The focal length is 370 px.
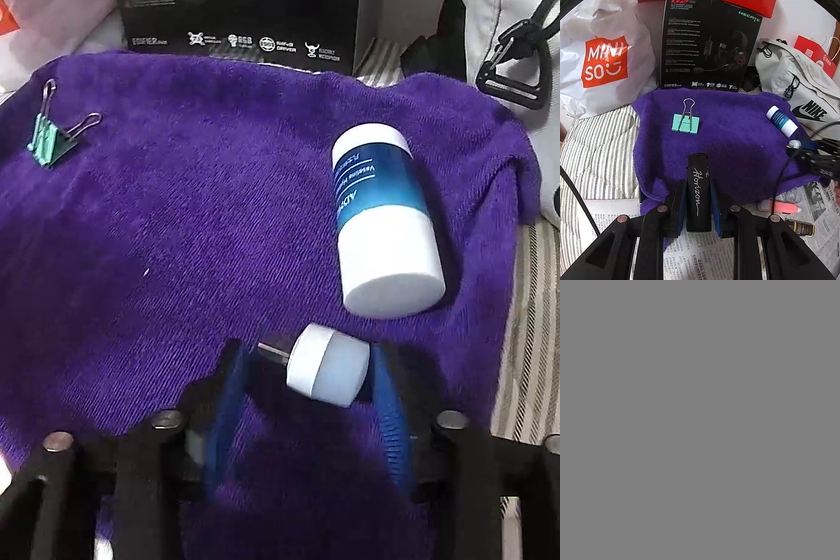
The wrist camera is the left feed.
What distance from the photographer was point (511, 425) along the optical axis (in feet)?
0.378

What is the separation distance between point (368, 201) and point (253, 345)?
67 mm

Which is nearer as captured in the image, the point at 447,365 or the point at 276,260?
the point at 447,365

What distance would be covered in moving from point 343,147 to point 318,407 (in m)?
0.103

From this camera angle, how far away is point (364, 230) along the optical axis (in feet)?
0.395

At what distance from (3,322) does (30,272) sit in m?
0.030

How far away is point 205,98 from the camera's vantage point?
197 mm

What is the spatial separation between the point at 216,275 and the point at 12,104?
8.98 inches

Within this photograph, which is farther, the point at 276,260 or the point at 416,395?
the point at 276,260

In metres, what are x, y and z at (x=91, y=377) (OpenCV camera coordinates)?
(-0.076, 0.040, 0.132)

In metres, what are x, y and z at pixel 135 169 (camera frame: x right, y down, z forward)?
(-0.082, -0.060, 0.189)

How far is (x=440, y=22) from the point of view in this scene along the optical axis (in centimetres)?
22.8

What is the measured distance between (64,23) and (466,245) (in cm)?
35.2

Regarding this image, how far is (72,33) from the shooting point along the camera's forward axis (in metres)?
0.238

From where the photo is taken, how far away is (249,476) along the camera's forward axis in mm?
112

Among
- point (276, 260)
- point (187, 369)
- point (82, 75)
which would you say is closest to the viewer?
point (187, 369)

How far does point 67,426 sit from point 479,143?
21.2cm

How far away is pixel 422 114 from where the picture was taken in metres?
0.153

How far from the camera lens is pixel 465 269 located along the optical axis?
0.420 feet

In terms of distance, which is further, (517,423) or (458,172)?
(458,172)

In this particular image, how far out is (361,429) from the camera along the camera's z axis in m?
0.117

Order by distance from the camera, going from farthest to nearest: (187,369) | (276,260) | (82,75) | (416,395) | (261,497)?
(82,75), (276,260), (187,369), (261,497), (416,395)

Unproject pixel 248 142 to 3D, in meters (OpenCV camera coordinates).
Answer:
(-0.018, -0.074, 0.190)
